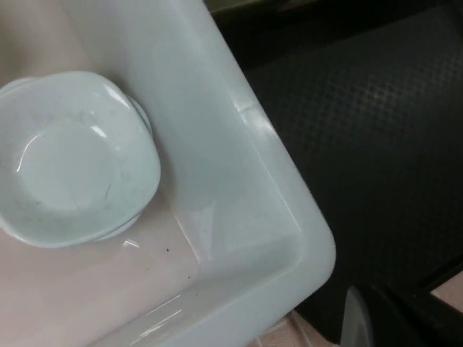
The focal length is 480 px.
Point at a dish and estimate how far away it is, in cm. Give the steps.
Location: (61, 160)
Edge pixels: (46, 77), (80, 243)
Size in the image = sqrt((80 - 46)^2 + (243 - 77)^2) = 169 px
Physical size ≈ 12.9 cm
Depth = focal length * physical size / size in the image = 480 * 12.9 / 169 = 36.6 cm
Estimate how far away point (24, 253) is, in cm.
36.7
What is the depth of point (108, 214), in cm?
35.8
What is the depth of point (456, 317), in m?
0.100
